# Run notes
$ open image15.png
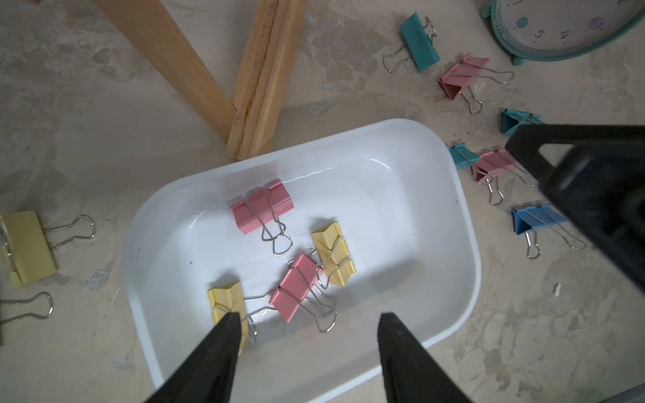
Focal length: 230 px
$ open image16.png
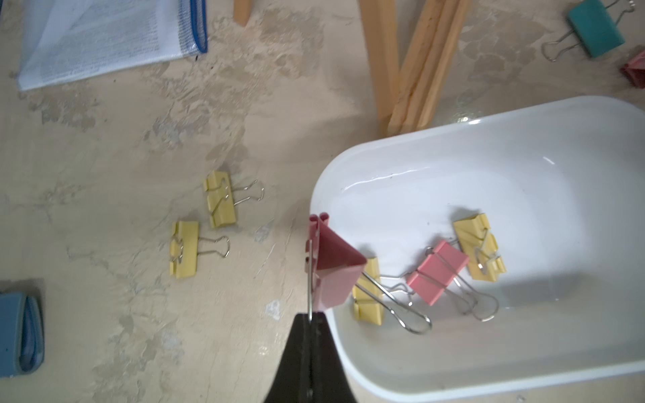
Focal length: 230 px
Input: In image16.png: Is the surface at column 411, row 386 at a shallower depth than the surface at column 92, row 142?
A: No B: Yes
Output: B
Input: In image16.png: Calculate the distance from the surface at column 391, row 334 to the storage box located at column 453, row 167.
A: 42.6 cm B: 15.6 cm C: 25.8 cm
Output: B
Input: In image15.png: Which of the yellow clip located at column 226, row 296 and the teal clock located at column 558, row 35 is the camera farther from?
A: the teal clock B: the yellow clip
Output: A
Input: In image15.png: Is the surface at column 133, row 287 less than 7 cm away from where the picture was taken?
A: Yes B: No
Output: B
